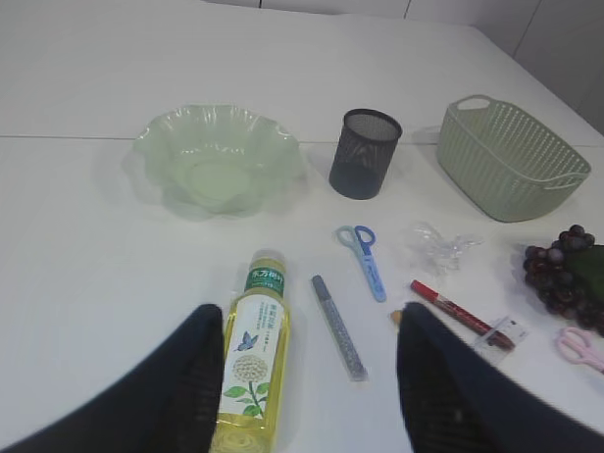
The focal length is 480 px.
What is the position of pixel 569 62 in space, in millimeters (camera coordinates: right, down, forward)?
(828, -510, 1490)

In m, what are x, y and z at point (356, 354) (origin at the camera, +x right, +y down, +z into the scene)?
(0.056, 0.130, 0.499)

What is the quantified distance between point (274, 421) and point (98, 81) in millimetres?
647

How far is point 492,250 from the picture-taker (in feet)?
2.189

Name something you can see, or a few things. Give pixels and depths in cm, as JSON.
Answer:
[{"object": "silver glue pen", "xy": [338, 327], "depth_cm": 51.8}, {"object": "bottle", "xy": [250, 367], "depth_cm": 40.9}, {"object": "plate", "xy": [220, 167], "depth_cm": 68.7}, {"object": "pen holder", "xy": [365, 167], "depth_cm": 66.0}]

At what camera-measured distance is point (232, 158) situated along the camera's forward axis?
2.308ft

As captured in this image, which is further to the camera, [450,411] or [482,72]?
[482,72]

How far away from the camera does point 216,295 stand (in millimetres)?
530

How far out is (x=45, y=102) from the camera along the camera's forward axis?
0.732 meters

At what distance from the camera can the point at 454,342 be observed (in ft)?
0.319

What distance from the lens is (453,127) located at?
737 mm

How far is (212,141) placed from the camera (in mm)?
701

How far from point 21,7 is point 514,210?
97.8cm

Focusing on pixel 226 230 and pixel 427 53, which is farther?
pixel 427 53

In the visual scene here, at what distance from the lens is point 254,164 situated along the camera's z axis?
2.298 ft

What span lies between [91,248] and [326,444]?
327 mm

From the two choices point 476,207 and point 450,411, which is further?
point 476,207

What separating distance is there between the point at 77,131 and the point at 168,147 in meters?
0.147
